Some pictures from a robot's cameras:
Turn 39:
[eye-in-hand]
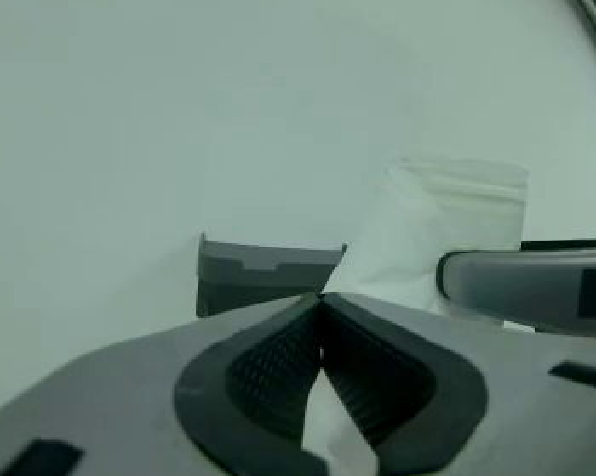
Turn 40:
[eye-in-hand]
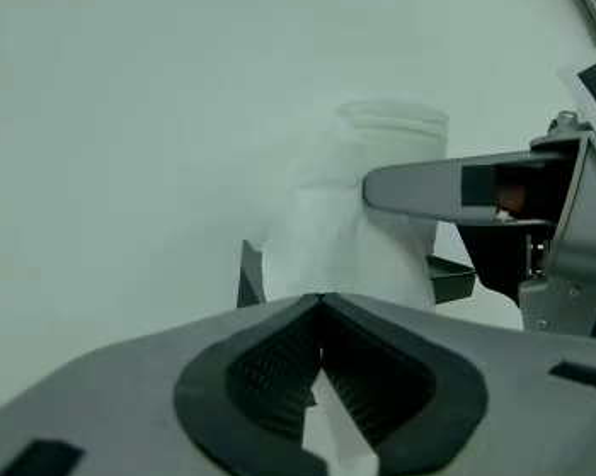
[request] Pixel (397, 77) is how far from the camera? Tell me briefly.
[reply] Pixel (397, 77) sits about 8.7 inches away.
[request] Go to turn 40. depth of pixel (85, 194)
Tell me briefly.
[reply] It's 6.0 inches away.
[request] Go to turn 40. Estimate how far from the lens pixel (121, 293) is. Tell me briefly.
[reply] It's about 7.0 inches away.
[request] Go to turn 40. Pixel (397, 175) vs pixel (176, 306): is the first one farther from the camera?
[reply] nope
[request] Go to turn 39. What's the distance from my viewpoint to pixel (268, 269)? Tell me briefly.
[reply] It's roughly 8.1 inches from the lens.
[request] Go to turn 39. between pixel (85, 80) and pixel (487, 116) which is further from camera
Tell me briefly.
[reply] It would be pixel (487, 116).
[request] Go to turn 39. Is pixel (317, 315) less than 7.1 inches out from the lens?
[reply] yep
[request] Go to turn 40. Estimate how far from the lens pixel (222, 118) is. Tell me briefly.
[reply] 6.9 inches from the camera.
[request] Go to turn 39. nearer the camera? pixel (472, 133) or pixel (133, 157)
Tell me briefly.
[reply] Pixel (133, 157) sits closer.
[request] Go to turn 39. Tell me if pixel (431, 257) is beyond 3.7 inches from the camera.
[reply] yep
